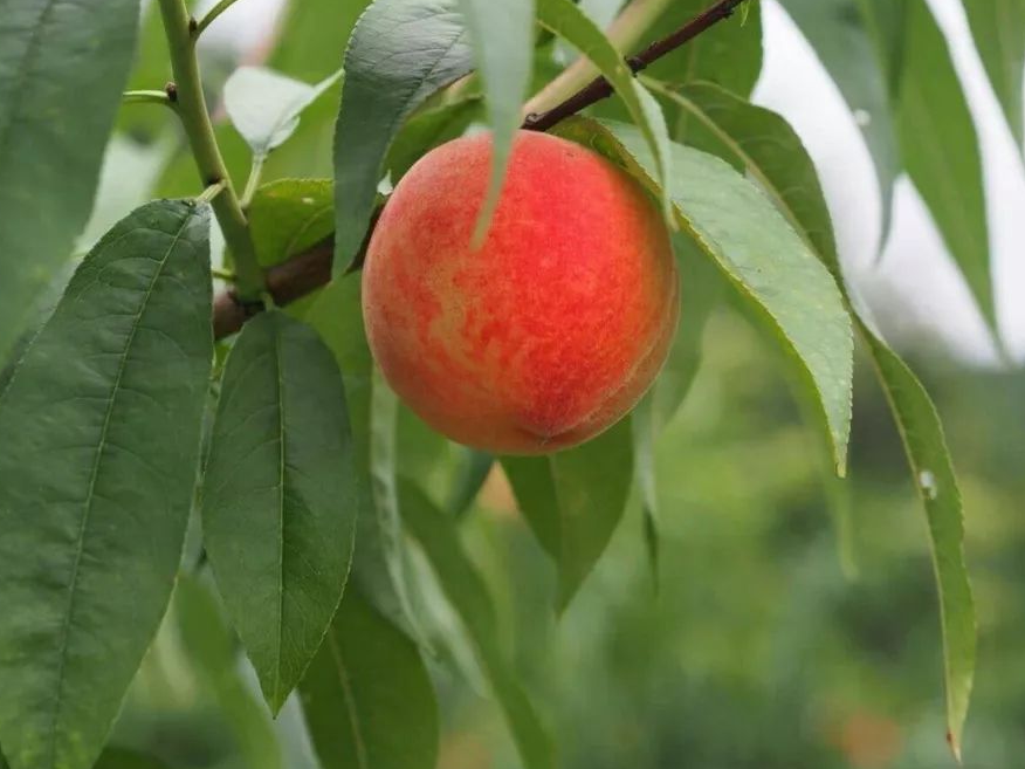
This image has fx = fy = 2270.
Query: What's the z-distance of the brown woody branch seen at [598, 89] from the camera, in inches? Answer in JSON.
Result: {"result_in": 18.3}
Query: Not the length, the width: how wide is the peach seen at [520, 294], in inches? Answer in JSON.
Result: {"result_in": 2.5}
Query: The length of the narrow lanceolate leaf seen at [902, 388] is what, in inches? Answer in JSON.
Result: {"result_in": 6.2}
